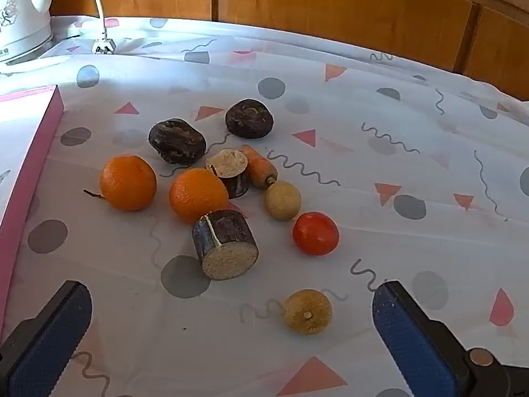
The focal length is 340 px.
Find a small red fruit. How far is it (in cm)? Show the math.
Position in the image: (315, 233)
Edges: (291, 233), (339, 233)
Size in pixels = 339 − 291 = 48 px
Real size ≈ 3.2 cm
Depth = focal length × real size ÷ size in pixels = 340 × 3.2 ÷ 48 = 22.7 cm
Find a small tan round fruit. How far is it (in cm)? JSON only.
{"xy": [307, 311], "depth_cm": 16.9}
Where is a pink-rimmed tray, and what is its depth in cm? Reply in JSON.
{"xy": [24, 194], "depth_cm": 22.3}
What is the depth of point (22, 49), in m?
0.452
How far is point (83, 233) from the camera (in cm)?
22.1
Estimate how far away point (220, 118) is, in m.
0.341
